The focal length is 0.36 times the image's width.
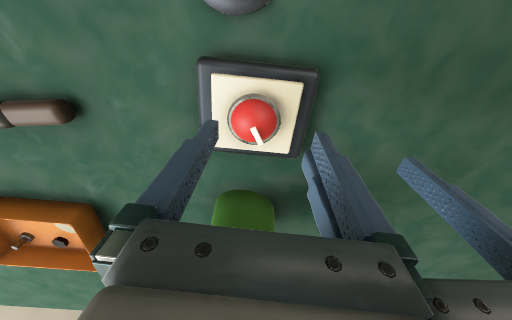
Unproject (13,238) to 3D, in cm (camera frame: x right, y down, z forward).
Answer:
(-48.2, 15.6, 39.4)

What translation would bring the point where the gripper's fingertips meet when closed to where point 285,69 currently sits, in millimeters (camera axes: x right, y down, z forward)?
(22, -71, 34)

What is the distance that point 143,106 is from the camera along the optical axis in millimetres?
245

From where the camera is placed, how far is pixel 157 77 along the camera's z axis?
22.6 cm

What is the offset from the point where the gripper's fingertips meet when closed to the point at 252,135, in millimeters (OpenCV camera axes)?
(-12, -4, 40)

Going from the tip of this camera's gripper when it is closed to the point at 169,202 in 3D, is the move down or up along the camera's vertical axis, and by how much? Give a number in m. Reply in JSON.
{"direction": "down", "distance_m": 0.039}

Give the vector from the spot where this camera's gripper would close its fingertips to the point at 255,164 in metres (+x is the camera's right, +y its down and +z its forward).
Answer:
(-0.009, 0.028, 0.122)

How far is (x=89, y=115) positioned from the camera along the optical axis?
0.252 meters

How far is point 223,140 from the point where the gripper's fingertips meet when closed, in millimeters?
85

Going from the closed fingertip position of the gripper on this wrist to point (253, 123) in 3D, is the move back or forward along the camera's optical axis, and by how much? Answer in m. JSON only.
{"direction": "forward", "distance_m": 0.031}

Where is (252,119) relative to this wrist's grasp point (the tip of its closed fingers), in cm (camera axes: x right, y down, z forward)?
(-1.2, -1.9, 3.0)

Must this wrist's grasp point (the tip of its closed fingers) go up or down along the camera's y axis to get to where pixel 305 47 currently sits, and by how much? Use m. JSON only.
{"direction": "up", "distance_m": 0.096}

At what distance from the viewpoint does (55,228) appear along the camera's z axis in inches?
14.72

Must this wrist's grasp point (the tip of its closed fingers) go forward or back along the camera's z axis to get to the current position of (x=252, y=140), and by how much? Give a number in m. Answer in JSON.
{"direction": "forward", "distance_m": 0.050}

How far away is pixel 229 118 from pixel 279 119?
0.053 m

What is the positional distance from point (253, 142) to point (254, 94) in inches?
2.10

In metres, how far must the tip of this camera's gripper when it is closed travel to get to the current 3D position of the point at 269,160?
0.120

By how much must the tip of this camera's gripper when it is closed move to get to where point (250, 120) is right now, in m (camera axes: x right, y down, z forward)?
(-0.014, -0.018, 0.031)

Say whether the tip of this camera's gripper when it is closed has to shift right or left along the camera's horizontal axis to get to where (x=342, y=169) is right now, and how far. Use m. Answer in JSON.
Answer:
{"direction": "right", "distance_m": 0.042}
